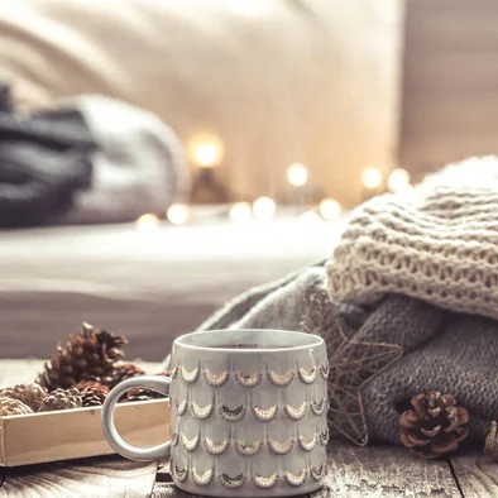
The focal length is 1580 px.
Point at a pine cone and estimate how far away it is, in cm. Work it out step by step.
Location: (84, 359)
Opposite edges: (38, 382), (125, 338)
Size in the image = sqrt((125 - 38)**2 + (382 - 338)**2) = 97 px
True size ~ 7.0 cm
Depth = focal length * true size / size in the image = 1580 * 7.0 / 97 = 114.0 cm
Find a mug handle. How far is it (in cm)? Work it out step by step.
Location: (111, 426)
Opposite edges: (132, 459), (134, 377)
Size in the image = sqrt((134 - 132)**2 + (459 - 377)**2) = 82 px
True size ~ 5.1 cm
Depth = focal length * true size / size in the image = 1580 * 5.1 / 82 = 98.3 cm
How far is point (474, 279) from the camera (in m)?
1.09
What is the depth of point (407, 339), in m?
1.11
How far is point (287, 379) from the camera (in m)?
0.96
